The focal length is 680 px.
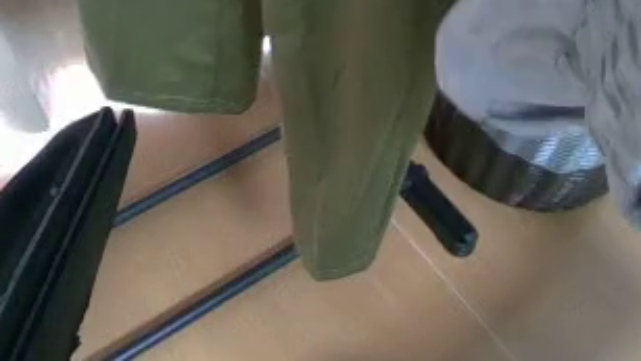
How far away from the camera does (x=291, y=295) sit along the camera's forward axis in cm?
84.7

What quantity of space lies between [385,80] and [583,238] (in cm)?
64.2

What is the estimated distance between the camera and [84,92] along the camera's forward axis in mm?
945

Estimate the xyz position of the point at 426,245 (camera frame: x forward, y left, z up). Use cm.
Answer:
(89.9, -14.0, -8.5)

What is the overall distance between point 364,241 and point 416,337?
35.5 centimetres

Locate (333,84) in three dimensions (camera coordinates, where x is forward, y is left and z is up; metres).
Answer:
(0.400, -0.007, 0.057)

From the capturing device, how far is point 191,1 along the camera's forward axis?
0.442 meters

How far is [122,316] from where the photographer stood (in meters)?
0.817

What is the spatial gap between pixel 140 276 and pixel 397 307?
0.321 meters

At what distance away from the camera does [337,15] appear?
363 millimetres

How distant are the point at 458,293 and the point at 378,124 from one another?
0.507 m

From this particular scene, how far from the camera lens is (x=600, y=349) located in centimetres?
84.5

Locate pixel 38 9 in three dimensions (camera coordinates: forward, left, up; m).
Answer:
(0.791, 0.333, 0.202)

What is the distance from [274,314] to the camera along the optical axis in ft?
2.730

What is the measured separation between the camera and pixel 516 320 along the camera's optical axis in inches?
33.65

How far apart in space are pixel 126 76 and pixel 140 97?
0.019 m

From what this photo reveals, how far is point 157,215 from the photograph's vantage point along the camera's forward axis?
892 millimetres
